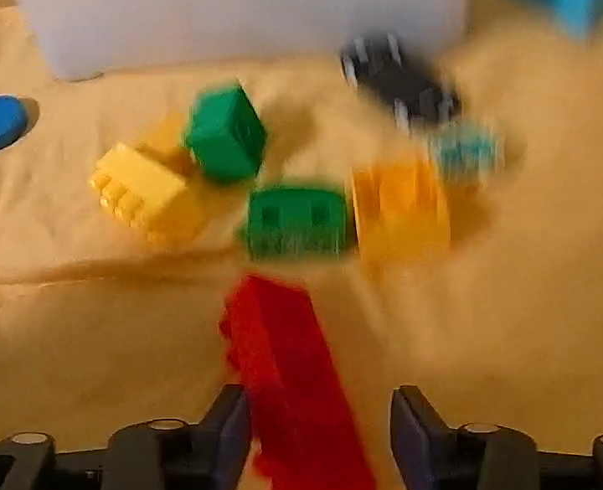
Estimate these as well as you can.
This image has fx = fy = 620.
> What's the distance from my viewpoint to pixel [515, 373]? Answer in a sentence.
It's 7.0 inches away.
> Between pixel [168, 73] and pixel [71, 344], which is further from where the shot was taken? Answer in a sentence.
I think pixel [168, 73].
> I'd like the distance from the camera to pixel [67, 392]. Tell me briefly.
7.8 inches.
> How far away from the viewer does pixel [446, 64] sit? Tell me briefly.
Estimated at 11.4 inches.
